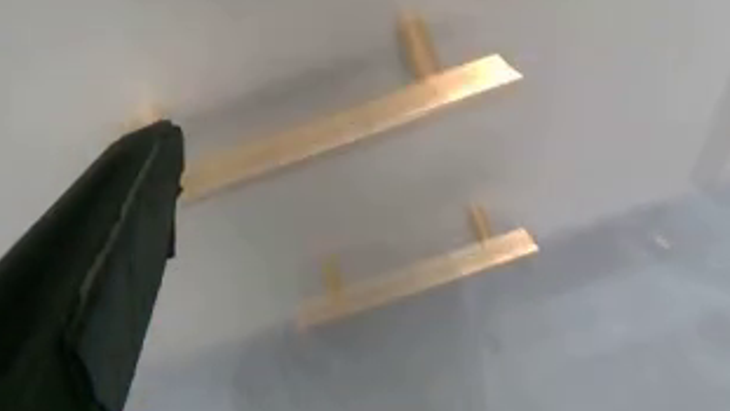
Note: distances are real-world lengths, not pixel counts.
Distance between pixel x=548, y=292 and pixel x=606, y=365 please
78mm.
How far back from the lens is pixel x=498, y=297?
677mm.
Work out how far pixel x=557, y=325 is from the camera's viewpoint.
658mm.
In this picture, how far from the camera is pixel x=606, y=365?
637mm.
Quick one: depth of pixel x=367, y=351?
704mm.
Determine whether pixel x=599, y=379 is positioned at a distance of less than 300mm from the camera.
No.
